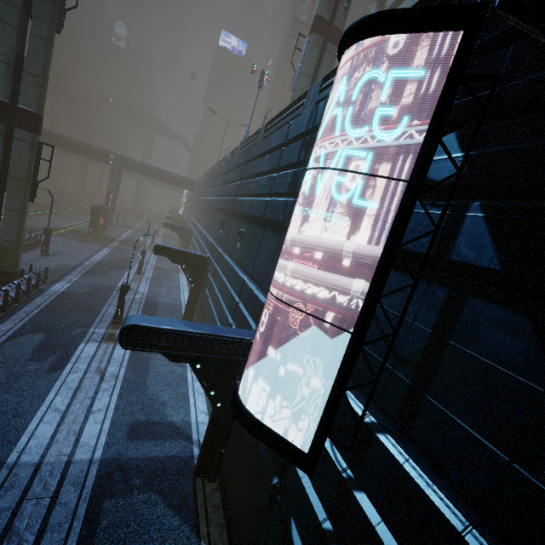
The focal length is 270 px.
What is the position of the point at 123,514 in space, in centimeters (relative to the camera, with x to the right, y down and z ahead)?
(-383, 624, 702)

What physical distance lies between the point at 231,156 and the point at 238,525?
77.4ft

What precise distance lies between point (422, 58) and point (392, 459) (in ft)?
19.7

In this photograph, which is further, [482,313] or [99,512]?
[99,512]

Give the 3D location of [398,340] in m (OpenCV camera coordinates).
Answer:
(1.83, 0.98, 3.95)

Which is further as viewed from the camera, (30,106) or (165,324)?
(30,106)

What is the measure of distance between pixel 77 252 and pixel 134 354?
1970cm

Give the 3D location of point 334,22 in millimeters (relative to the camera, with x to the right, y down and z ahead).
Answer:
(4156, -16825, 18344)

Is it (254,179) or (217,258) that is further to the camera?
(217,258)

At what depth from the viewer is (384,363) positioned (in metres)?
3.73

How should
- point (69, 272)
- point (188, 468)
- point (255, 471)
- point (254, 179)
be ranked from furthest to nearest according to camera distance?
point (69, 272)
point (254, 179)
point (188, 468)
point (255, 471)

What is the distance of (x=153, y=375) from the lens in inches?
500

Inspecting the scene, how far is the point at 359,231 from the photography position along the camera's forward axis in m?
4.95

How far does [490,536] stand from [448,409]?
108 centimetres

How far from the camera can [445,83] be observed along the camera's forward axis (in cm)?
338

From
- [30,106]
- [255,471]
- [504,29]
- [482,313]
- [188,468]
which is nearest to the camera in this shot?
[482,313]

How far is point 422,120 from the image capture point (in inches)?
164

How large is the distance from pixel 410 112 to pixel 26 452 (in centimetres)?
1255

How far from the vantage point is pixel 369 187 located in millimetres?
4969

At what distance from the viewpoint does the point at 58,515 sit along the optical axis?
6.61m

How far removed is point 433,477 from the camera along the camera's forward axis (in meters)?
3.11

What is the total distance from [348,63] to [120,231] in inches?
1966

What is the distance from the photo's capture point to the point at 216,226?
20500 millimetres
